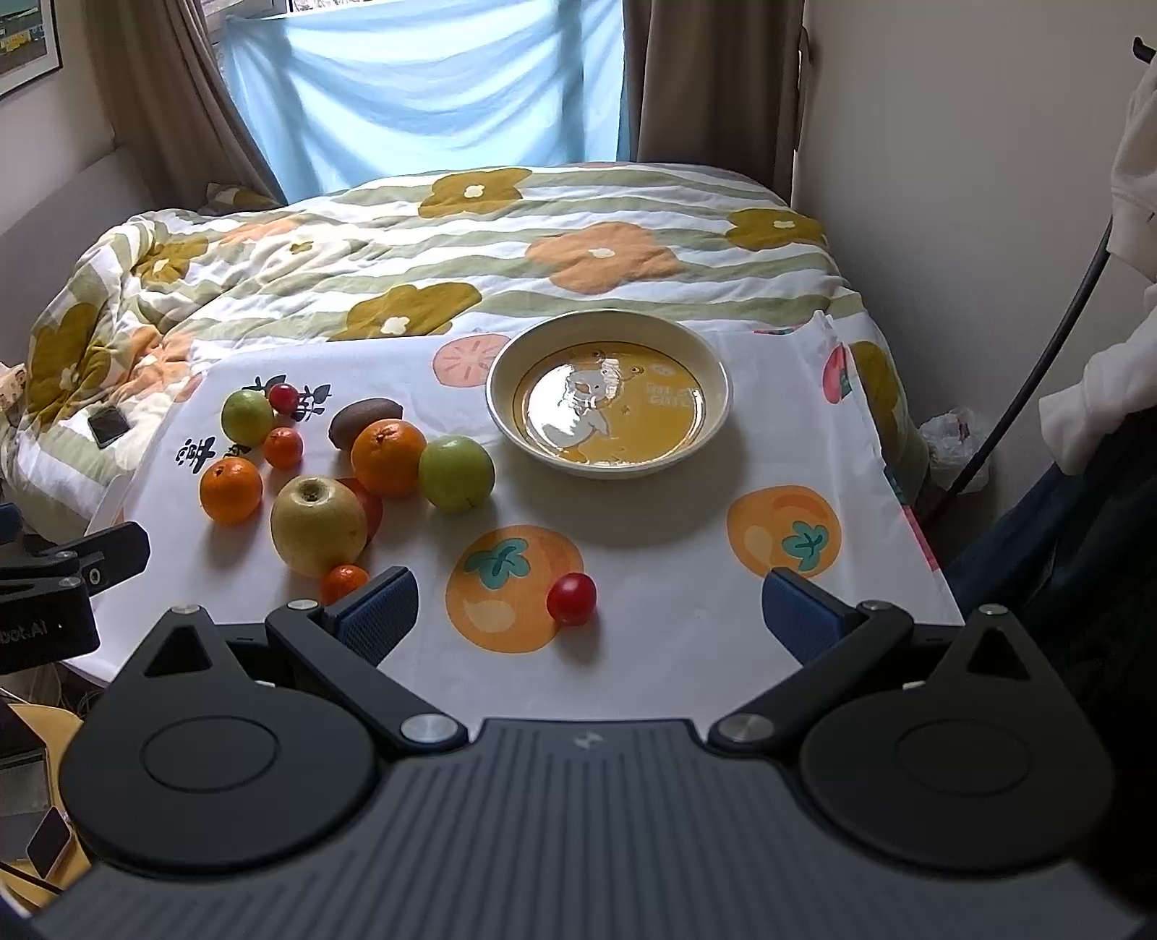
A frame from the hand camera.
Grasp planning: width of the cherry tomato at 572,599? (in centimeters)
My estimate is 3.2 cm.
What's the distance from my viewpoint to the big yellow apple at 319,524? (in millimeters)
Estimated at 326 mm.
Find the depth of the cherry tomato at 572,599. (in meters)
Roughly 0.322 m from the viewpoint.
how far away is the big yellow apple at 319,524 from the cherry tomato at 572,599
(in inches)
It's about 6.9 in.
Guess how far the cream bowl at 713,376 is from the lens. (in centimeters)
The depth is 44.9 cm.
